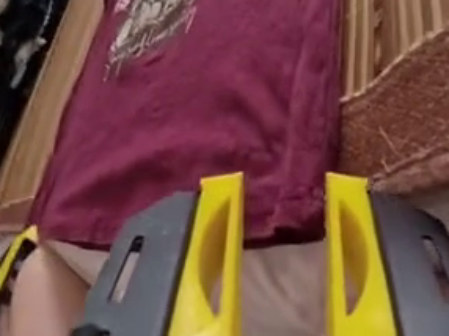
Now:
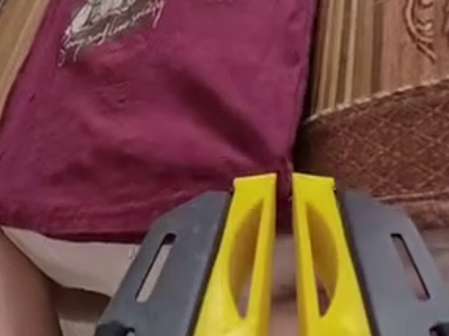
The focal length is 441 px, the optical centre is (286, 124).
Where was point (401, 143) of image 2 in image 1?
out of view
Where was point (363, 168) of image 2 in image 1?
out of view
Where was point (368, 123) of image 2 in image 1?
out of view
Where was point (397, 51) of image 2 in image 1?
out of view
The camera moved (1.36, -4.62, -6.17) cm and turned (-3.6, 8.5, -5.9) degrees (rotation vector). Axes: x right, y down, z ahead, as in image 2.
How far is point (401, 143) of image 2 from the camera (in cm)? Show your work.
Match in image 1: out of view, so can't triangulate
Depth by eye ~ 25.4 cm
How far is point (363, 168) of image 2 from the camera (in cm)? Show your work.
Match in image 1: out of view, so can't triangulate
Depth by eye ~ 26.9 cm
